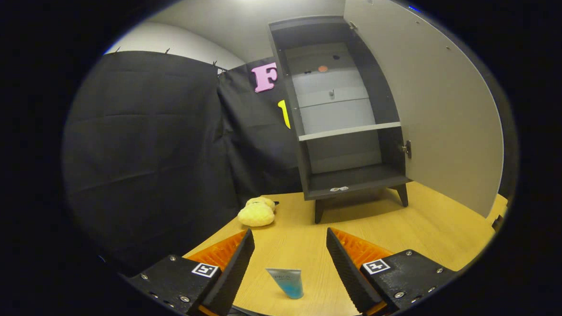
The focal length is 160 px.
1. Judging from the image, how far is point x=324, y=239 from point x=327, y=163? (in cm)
41.0 centimetres
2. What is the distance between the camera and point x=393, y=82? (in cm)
32.6 centimetres
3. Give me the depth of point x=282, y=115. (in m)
1.028 metres
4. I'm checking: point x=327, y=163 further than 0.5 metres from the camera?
yep
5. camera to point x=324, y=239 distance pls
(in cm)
39.8 centimetres
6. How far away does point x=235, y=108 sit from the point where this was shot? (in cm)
106.3 centimetres
